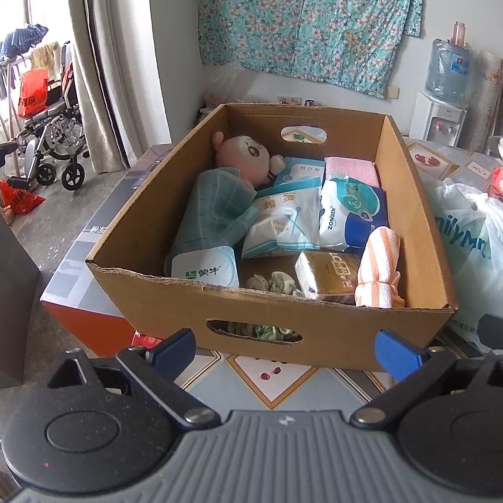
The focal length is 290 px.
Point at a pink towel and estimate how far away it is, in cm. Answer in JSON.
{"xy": [361, 170], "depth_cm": 44.1}
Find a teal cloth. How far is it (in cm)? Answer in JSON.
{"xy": [219, 213], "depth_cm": 35.4}
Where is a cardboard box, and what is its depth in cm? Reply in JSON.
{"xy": [127, 260], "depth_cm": 25.2}
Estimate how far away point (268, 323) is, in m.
0.22
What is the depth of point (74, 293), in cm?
37.8
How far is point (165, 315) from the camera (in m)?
0.24
